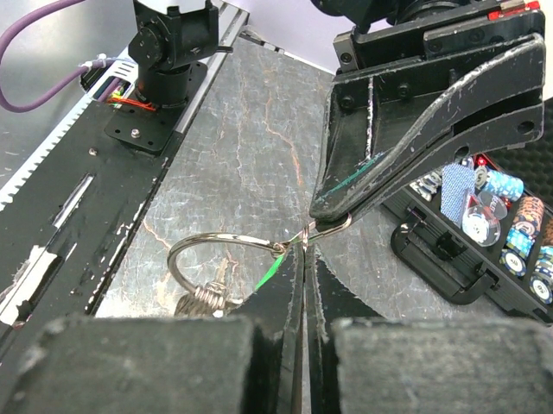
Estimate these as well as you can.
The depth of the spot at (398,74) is 179mm.
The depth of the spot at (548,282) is 474mm.
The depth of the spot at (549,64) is 177mm.
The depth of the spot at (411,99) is 184mm.
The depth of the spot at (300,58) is 697mm.
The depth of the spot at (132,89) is 526mm.
